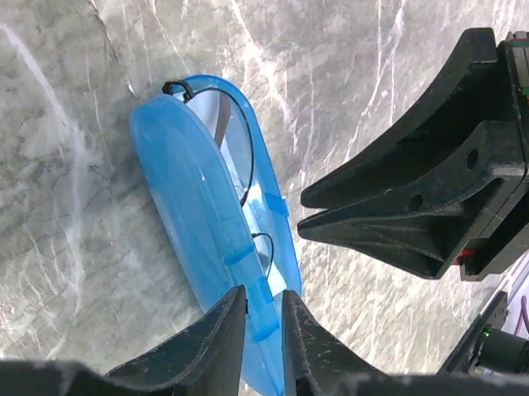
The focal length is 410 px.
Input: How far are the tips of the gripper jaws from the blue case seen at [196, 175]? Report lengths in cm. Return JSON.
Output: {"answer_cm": 5.3}
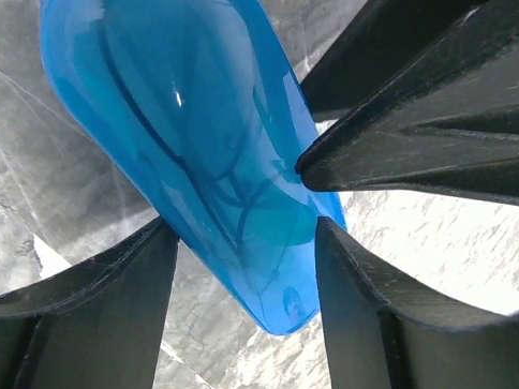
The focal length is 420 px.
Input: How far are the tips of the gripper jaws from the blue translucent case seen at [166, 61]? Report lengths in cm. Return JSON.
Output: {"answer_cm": 7.1}
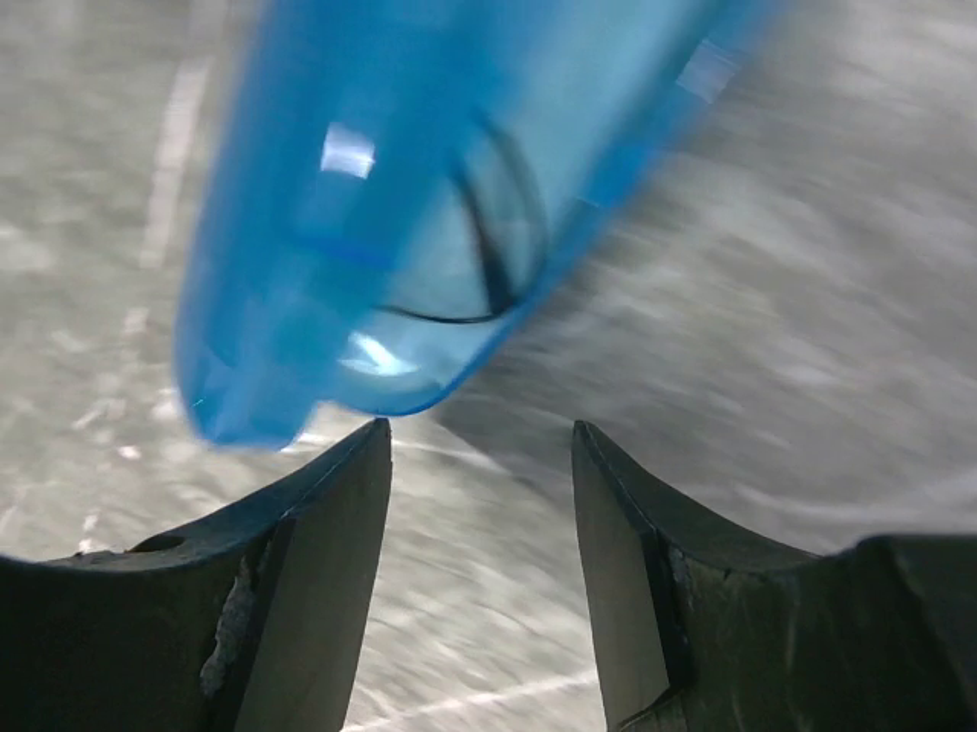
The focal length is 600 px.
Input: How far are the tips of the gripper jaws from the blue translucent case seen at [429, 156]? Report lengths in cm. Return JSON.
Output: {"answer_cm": 6.7}
